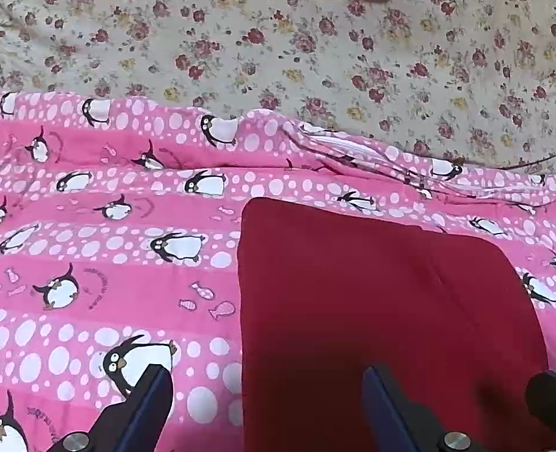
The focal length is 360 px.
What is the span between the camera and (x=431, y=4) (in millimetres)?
462

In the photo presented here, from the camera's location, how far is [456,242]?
243 millimetres

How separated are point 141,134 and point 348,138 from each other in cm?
27.8

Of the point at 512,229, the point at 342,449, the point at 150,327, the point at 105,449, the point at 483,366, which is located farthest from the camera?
the point at 512,229

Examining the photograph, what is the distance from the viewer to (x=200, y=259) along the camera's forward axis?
1.026ft

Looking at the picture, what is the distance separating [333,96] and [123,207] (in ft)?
1.03

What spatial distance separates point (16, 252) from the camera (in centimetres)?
29.6

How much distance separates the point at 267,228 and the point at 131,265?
135mm

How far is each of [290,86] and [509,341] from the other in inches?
16.63

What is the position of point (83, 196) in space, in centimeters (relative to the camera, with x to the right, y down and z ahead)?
(-24.3, -4.4, 40.8)

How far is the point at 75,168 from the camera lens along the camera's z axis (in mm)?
463

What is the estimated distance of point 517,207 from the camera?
0.46m

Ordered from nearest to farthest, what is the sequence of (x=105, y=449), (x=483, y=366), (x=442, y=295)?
(x=105, y=449)
(x=483, y=366)
(x=442, y=295)

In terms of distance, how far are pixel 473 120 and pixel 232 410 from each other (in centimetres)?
52.5

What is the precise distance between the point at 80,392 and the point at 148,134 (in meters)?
0.36

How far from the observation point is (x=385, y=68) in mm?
500

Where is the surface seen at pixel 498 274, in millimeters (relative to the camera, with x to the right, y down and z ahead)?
(155, 29, 217)

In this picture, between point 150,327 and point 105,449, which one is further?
point 150,327

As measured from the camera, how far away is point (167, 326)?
24.4 centimetres

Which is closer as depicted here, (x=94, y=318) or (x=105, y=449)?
(x=105, y=449)

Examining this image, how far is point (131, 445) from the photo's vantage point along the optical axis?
70 mm

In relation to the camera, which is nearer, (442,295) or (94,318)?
(442,295)

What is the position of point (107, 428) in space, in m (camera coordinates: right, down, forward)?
(-0.043, 0.050, 0.072)
